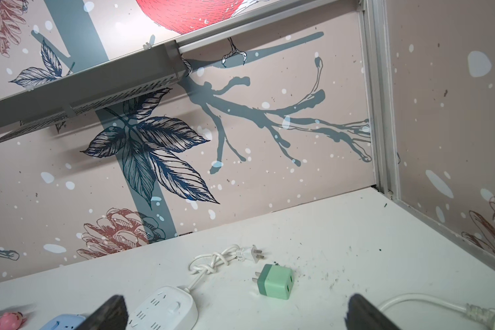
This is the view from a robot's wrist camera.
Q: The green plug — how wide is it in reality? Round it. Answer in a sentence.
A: My estimate is 5 cm.
